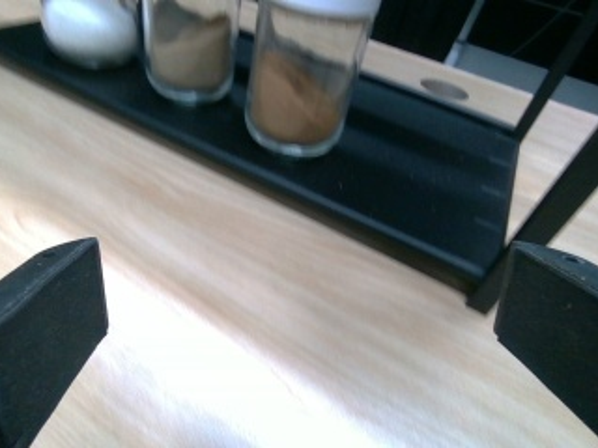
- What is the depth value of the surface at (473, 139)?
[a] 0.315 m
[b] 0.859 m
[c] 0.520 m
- a
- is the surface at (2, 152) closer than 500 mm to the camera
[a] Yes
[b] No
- a
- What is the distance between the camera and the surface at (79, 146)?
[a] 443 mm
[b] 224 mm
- b
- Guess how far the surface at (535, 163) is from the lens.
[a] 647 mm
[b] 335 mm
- b
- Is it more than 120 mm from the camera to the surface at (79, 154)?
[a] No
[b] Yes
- b
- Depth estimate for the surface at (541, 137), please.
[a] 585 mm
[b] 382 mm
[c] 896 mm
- b
